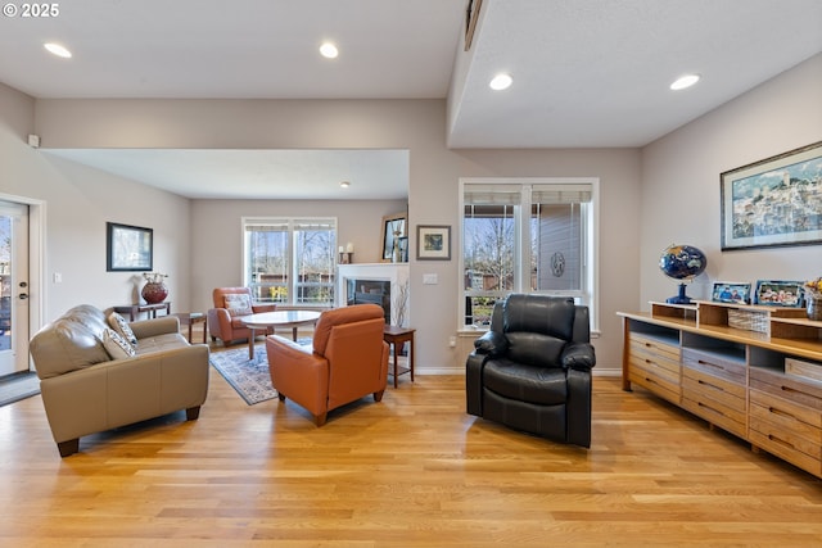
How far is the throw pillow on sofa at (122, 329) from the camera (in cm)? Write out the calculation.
Edges: (107, 316), (137, 343)
Real size ~ 37.9 cm
Size in the image = sqrt((137 - 107)**2 + (343 - 316)**2) = 40 px
Focal length ~ 320 px
Depth = focal length * real size / size in the image = 320 * 37.9 / 40 = 303.2 cm
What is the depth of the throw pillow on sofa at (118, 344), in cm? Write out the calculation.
Edges: (105, 328), (126, 358)
Real size ~ 26.7 cm
Size in the image = sqrt((126 - 105)**2 + (358 - 328)**2) = 37 px
Depth = focal length * real size / size in the image = 320 * 26.7 / 37 = 230.9 cm
